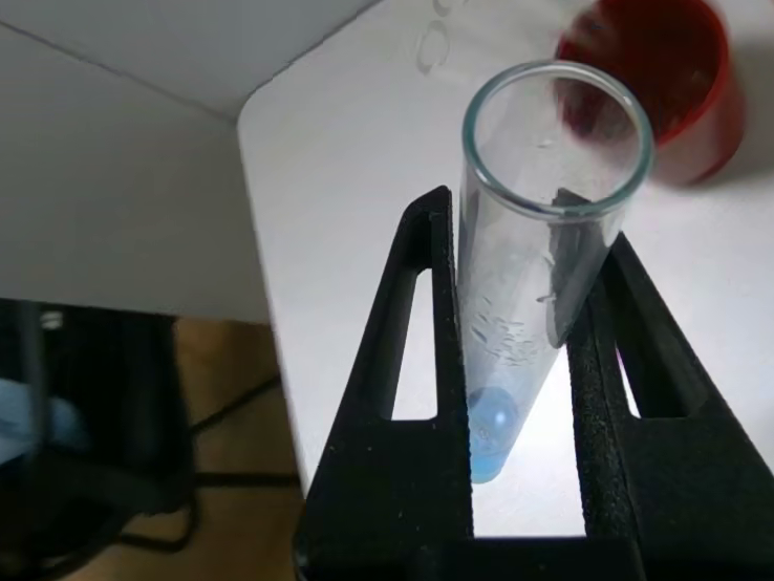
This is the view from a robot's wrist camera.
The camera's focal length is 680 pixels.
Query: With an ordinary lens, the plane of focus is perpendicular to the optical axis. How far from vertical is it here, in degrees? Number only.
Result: 52
